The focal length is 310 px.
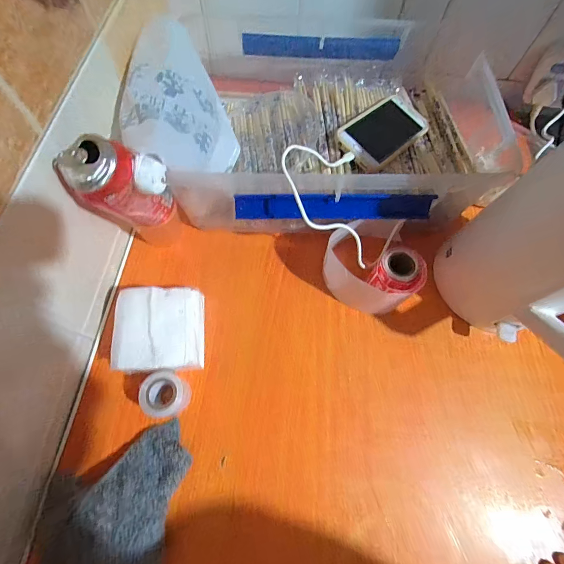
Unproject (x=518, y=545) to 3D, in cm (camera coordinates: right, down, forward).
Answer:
(24.9, 27.9, 32.7)

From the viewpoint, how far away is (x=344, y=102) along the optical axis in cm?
45.2

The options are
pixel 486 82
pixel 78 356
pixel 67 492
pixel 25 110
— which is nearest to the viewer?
pixel 25 110

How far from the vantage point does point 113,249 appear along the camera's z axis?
40.4 centimetres

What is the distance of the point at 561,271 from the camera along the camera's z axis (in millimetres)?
310

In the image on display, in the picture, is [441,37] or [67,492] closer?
[67,492]

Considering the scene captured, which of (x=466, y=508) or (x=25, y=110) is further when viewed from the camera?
(x=466, y=508)

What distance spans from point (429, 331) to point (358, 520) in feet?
0.765

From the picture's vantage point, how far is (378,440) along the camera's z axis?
0.358 meters

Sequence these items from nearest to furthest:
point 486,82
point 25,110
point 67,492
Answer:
point 25,110, point 67,492, point 486,82

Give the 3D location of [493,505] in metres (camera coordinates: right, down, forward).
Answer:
(0.231, 0.245, 0.338)

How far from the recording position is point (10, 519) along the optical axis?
28.8 centimetres

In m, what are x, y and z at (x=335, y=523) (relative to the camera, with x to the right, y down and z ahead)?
(0.056, 0.252, 0.324)

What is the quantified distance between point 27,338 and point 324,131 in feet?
1.377

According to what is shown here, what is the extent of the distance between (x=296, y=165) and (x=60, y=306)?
327 mm

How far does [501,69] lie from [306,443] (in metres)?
0.646

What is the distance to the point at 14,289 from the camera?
27.2 centimetres

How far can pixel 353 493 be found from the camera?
33.6cm

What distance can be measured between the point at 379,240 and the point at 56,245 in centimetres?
38.3

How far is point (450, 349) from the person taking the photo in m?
0.399

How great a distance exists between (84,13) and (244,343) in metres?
0.387

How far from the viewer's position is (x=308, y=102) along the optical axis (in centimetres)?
45.7

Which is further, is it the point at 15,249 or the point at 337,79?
the point at 337,79
